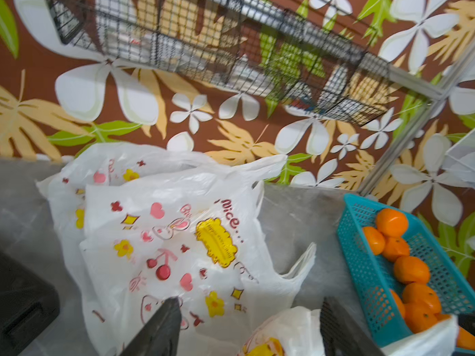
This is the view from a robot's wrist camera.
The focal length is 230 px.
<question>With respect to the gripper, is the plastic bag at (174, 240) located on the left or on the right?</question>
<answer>Left.</answer>
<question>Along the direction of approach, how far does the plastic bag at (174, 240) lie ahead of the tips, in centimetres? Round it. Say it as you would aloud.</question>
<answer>Twenty-eight centimetres.</answer>
